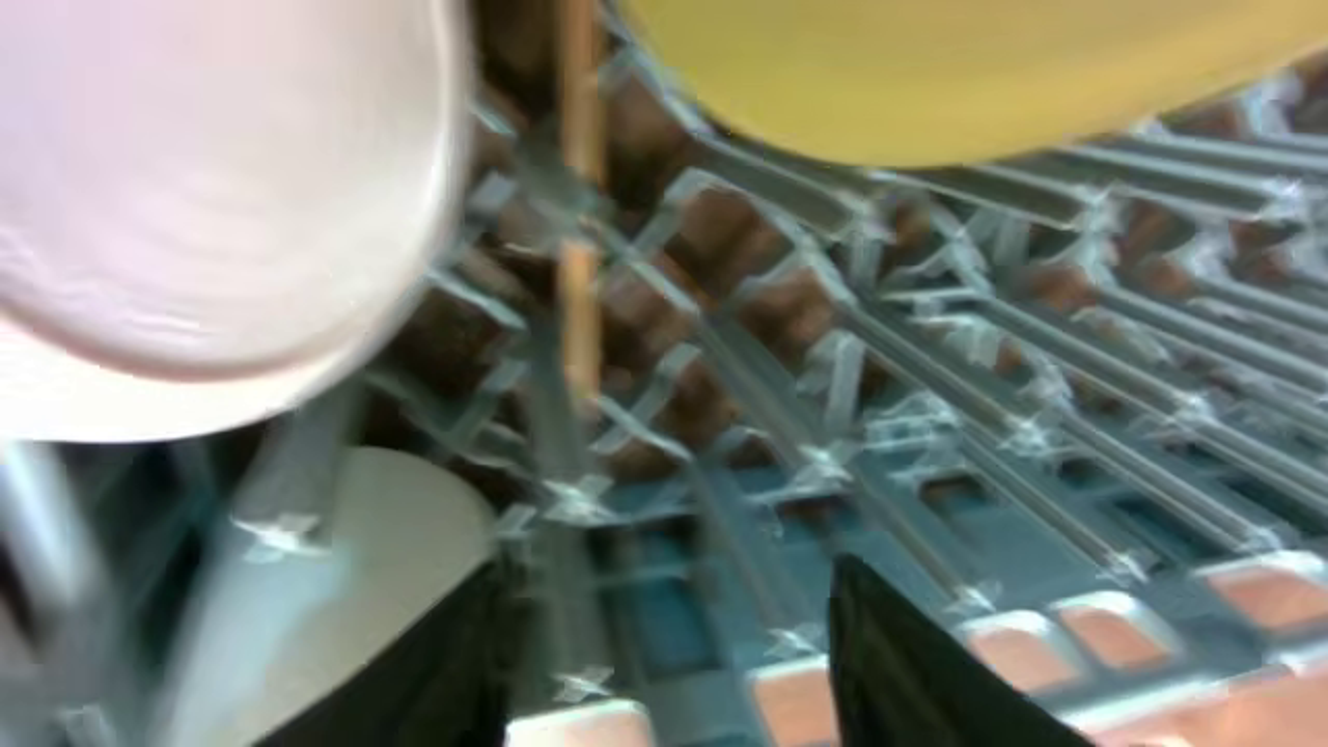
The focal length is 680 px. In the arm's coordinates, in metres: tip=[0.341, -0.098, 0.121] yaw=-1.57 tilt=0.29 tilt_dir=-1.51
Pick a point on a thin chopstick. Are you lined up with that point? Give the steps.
Thin chopstick: pixel (582, 312)
Going straight down, the gripper lands at: (588, 443)
Error right in the image ≈ 0.008 m
Error up in the image ≈ 0.013 m
Image right, in the arm's axes = (cos(yaw), sin(yaw)) = (cos(-1.57), sin(-1.57)) = (0.001, -1.000)
Image up, in the arm's axes = (-sin(yaw), cos(yaw)) = (1.000, 0.001)
Move = error right × image right + error up × image up = 0.008 × (0.001, -1.000) + 0.013 × (1.000, 0.001) = (0.013, -0.008) m
New position = tip + move = (0.341, -0.098) + (0.013, -0.008) = (0.354, -0.106) m
Length of the move = √(0.013² + (-0.008)²) = 0.015 m
Lined up (within 0.02 m)? 0.015 < 0.02, so yes
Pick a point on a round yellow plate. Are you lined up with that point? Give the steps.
Round yellow plate: pixel (976, 75)
Going straight down, the gripper lands at: (588, 443)
Error right in the image ≈ 0.039 m
Error up in the image ≈ 0.070 m
Image right, in the arm's axes = (cos(yaw), sin(yaw)) = (cos(-1.57), sin(-1.57)) = (0.001, -1.000)
Image up, in the arm's axes = (-sin(yaw), cos(yaw)) = (1.000, 0.001)
Move = error right × image right + error up × image up = 0.039 × (0.001, -1.000) + 0.070 × (1.000, 0.001) = (0.070, -0.039) m
New position = tip + move = (0.341, -0.098) + (0.070, -0.039) = (0.411, -0.137) m
Length of the move = √(0.070² + (-0.039)²) = 0.080 m
Lined up (within 0.02 m)? 0.080 ≥ 0.02, so no
